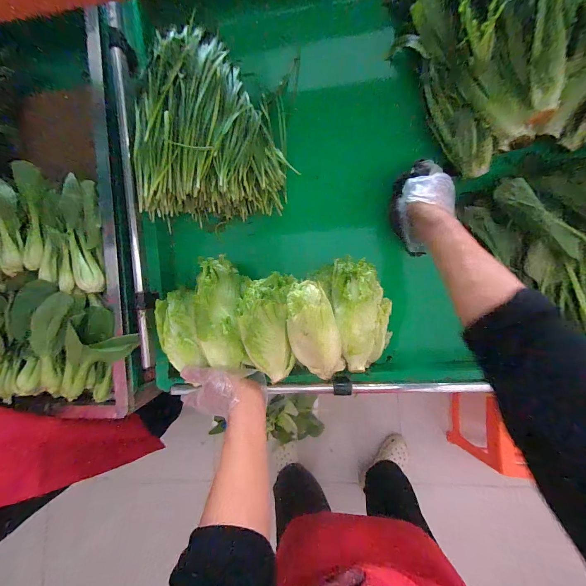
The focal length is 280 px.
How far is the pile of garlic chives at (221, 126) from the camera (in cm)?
51.7
